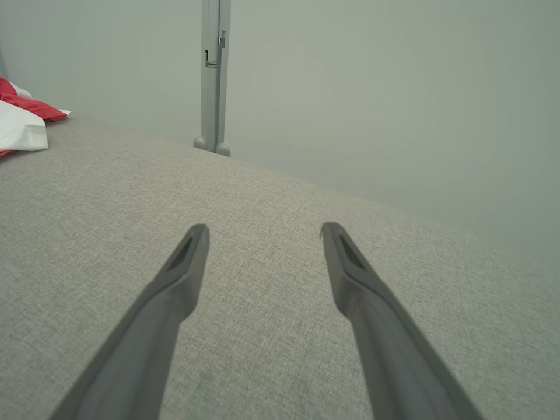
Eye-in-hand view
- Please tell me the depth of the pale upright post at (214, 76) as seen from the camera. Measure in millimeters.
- ~626 mm
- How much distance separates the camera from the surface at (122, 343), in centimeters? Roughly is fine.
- ~6 cm
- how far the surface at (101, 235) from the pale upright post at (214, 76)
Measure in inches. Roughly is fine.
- ~21 in
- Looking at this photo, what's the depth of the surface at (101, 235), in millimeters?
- ~192 mm
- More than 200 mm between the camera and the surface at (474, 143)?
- yes
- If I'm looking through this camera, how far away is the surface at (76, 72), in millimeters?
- ~785 mm
